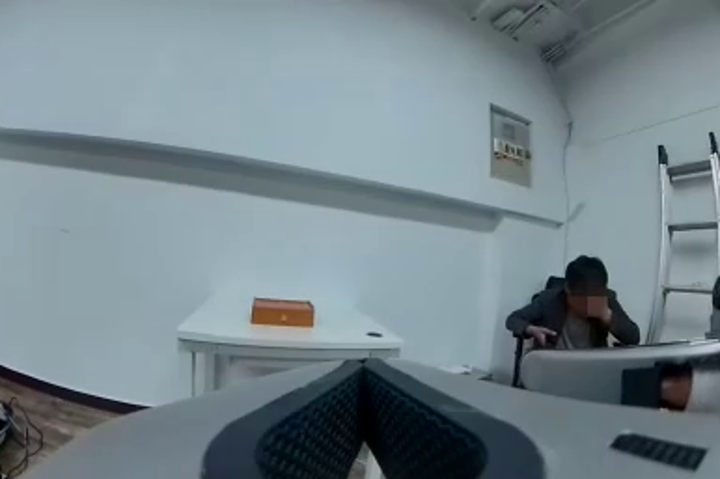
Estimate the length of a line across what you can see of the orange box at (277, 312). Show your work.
Actual size ≈ 25.1 cm
Endpoints: (252, 311), (314, 315)
Size in pixels = √((314 − 252)² + (315 − 311)²) = 62 px
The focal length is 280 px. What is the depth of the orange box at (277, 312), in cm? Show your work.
Depth = focal length × actual size ÷ size in pixels = 280 × 25.1 ÷ 62 = 113.4 cm
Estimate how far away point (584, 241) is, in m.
1.947
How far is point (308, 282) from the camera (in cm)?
157.5
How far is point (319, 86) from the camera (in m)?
1.519
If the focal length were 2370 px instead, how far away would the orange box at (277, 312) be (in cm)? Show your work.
Depth = focal length × actual size ÷ size in pixels = 2370 × 25.1 ÷ 62 = 959.5 cm
